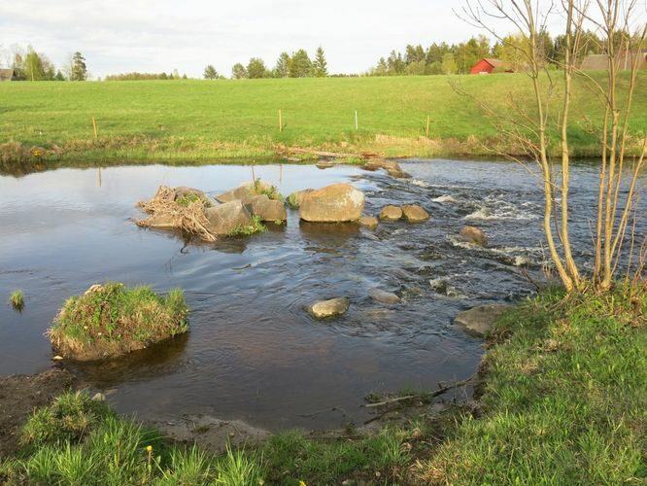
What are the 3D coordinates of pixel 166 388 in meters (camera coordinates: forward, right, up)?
(8.59, -2.54, -2.35)

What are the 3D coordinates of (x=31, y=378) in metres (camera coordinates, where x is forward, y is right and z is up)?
(8.48, -4.66, -2.16)

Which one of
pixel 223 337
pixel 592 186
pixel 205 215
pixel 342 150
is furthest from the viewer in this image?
pixel 342 150

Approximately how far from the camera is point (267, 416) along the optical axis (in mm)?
7746

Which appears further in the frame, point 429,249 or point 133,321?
point 429,249

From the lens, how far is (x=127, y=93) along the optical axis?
68.6 metres

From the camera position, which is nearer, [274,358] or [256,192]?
[274,358]

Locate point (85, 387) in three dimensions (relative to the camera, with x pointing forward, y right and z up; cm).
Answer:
(853, -382, -232)

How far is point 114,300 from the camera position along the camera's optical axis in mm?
10023

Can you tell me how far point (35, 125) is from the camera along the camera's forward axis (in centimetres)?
4047

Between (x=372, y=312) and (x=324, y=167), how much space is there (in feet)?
71.2

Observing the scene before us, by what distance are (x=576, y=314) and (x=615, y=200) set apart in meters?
2.06

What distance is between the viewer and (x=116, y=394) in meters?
8.41

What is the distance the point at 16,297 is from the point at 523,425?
1104cm

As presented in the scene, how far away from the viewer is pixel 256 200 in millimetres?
19844

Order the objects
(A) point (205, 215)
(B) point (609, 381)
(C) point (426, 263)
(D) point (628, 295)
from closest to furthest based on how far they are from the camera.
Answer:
(B) point (609, 381)
(D) point (628, 295)
(C) point (426, 263)
(A) point (205, 215)

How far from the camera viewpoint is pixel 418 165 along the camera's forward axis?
107 feet

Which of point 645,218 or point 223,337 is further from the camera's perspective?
point 645,218

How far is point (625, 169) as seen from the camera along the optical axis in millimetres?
28844

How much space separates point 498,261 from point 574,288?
537 centimetres

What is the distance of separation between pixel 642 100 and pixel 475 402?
53.9 metres

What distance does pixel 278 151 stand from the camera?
36562mm

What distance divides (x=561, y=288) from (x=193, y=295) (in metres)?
7.96
